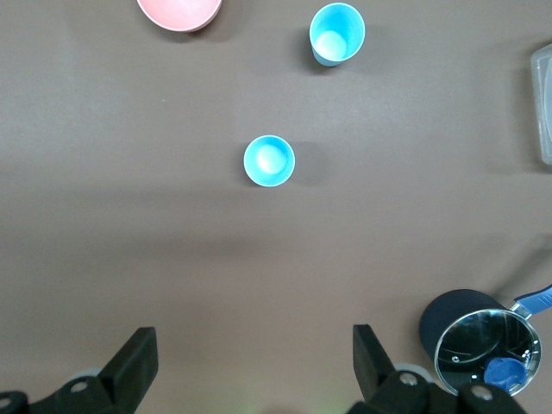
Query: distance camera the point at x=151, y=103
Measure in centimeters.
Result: Its depth is about 57.1 centimeters.
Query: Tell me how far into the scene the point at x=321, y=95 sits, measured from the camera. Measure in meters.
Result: The point at x=321, y=95 sits about 0.557 meters away.
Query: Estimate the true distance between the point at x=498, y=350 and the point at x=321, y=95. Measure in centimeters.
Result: About 53.1 centimeters, straight-line.
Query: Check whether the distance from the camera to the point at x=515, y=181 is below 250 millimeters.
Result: nope
